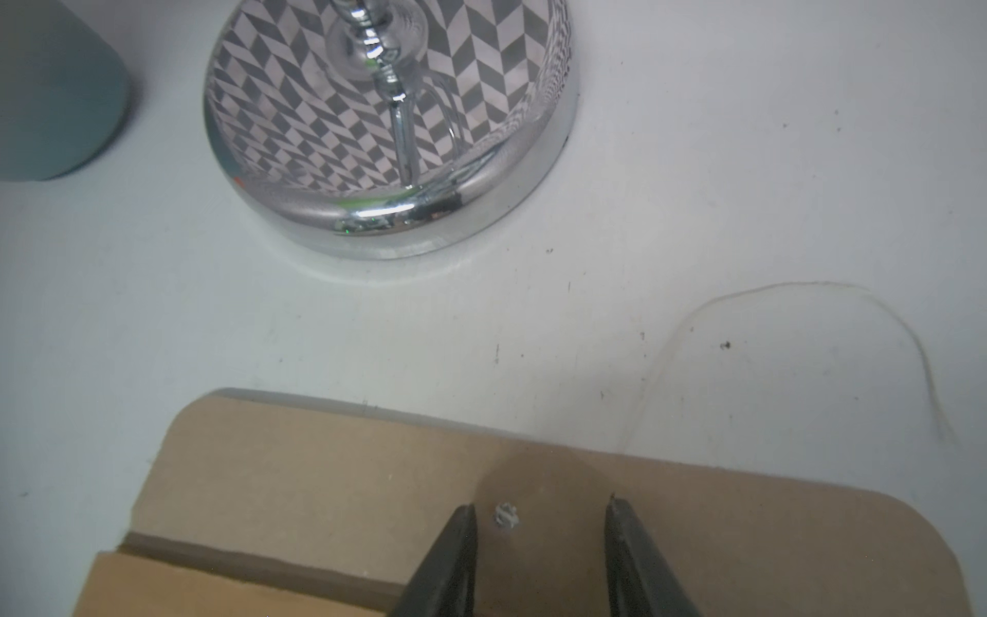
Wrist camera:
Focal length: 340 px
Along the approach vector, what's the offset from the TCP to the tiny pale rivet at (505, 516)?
7 millimeters.

